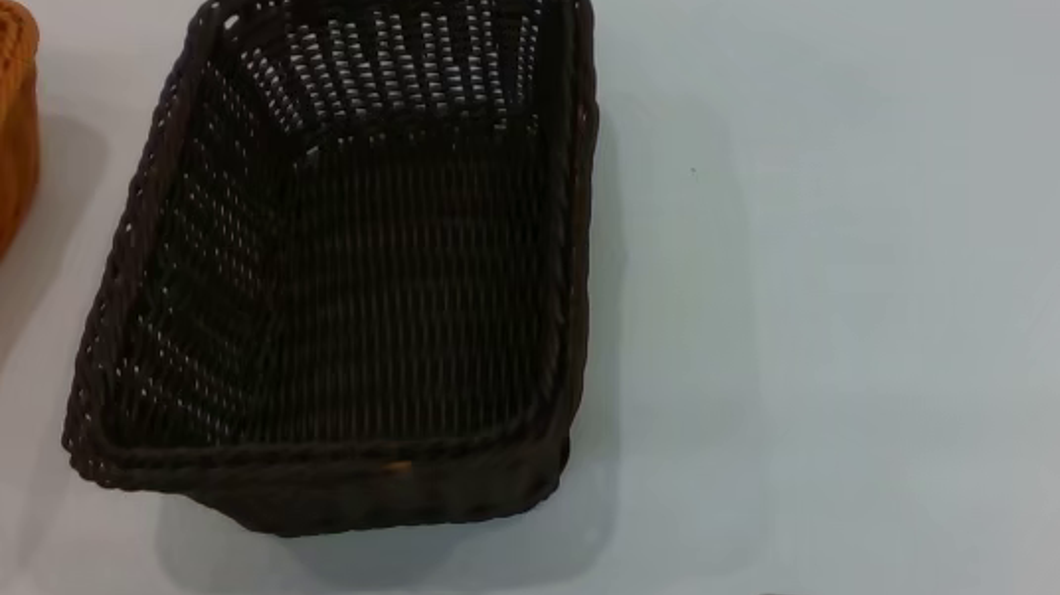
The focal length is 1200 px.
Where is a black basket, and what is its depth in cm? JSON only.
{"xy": [358, 461], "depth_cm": 42.1}
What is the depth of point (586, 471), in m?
0.522
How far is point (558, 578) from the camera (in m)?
0.495
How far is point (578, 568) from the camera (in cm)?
49.7
